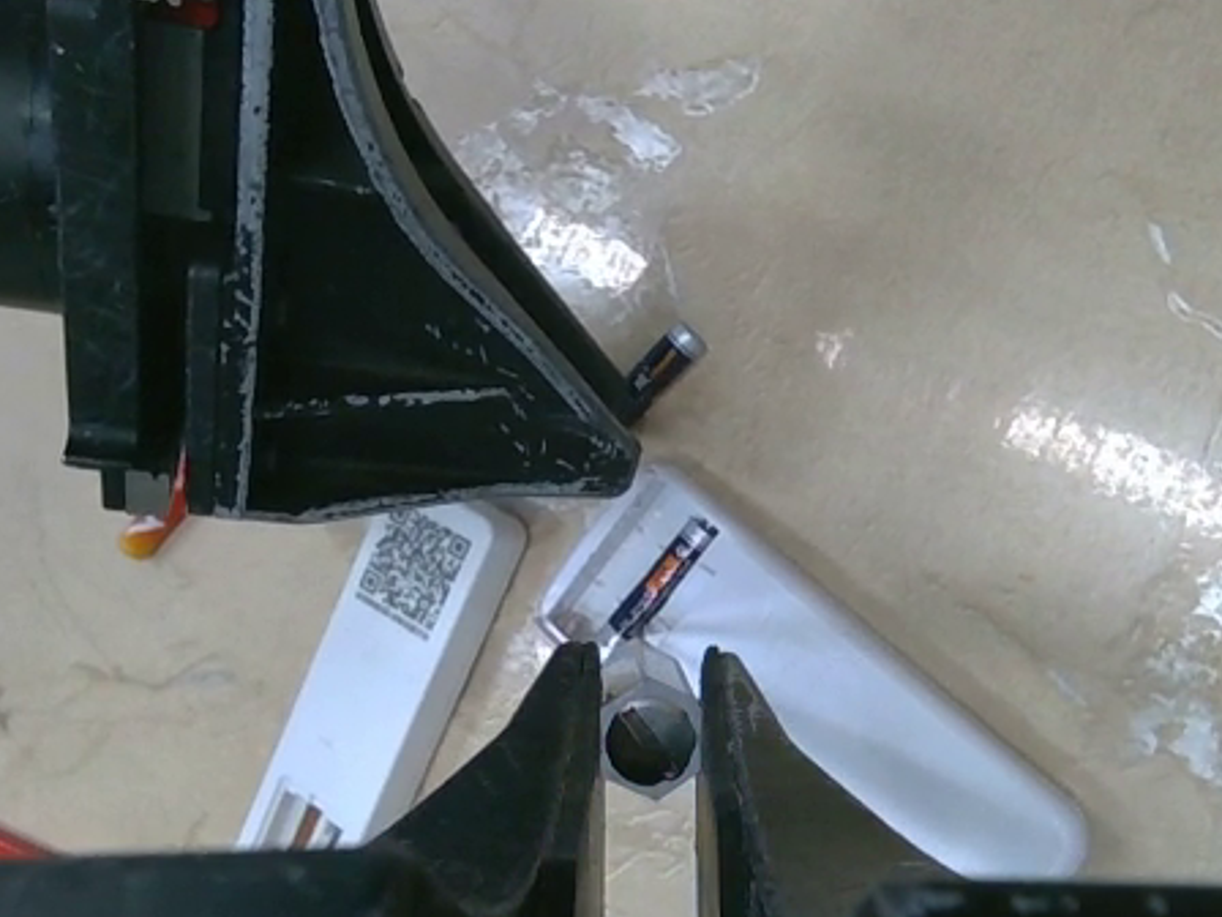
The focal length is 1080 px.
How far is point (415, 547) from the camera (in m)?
0.273
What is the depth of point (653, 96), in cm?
27.8
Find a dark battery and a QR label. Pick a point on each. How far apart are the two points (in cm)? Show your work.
Dark battery: pixel (639, 607), depth ≈ 25.9 cm
QR label: pixel (410, 574), depth ≈ 27.4 cm
Difference across the image ≈ 5.9 cm
Depth difference = 27.4 − 25.9 = 1.5 cm
Total distance = √(difference across the image² + depth difference²) = √(5.9² + 1.5²) = 6.1 cm
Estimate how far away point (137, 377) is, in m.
0.163
